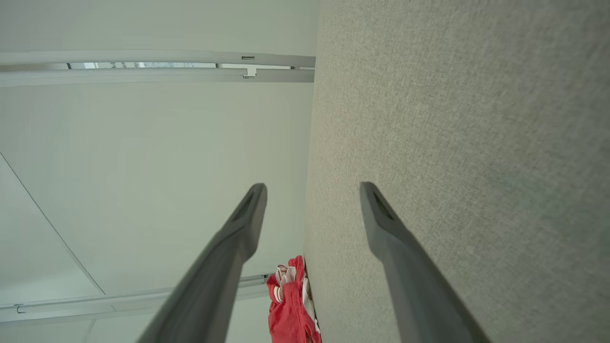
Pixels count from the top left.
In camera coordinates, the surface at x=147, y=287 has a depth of 1.058 metres.
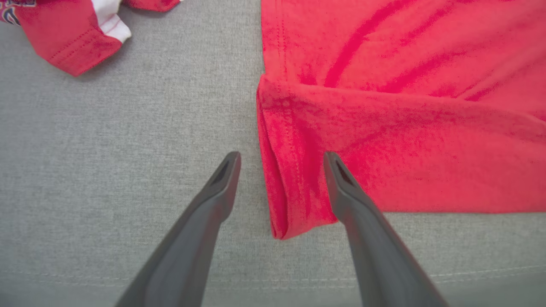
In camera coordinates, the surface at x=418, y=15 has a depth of 0.172 metres.
